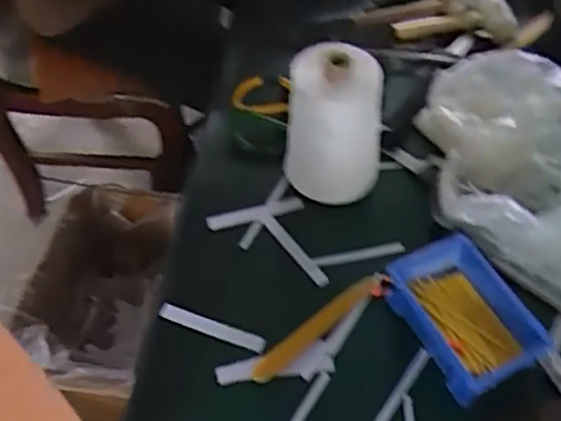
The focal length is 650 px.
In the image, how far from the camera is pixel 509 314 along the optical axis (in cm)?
64.6

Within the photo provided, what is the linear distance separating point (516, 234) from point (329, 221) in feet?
0.708

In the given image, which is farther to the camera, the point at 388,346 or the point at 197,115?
the point at 197,115

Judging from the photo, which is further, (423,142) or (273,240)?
(423,142)

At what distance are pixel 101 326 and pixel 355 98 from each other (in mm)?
689

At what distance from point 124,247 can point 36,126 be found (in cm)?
82.8

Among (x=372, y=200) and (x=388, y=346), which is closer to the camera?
(x=388, y=346)

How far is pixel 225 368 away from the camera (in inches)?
25.06

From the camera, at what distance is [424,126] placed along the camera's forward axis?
786 mm

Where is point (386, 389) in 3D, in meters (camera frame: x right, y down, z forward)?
(0.102, 0.172, 0.624)

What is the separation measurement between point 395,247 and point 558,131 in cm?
21.6

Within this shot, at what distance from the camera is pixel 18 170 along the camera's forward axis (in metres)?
1.560

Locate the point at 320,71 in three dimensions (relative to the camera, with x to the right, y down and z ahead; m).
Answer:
(0.040, -0.140, 0.658)

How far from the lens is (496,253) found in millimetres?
682

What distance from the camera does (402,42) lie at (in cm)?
89.5

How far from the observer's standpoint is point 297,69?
2.297ft

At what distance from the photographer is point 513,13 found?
3.254ft

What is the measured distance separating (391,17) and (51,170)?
0.908 meters

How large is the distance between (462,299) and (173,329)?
0.296 meters

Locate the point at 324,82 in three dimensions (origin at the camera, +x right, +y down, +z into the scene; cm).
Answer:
(4.4, -13.0, 65.6)

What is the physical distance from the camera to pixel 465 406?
2.000ft

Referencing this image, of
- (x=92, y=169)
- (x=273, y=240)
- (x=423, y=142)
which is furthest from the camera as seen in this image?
(x=92, y=169)

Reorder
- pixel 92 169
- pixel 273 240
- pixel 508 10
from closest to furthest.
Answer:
pixel 273 240 < pixel 508 10 < pixel 92 169
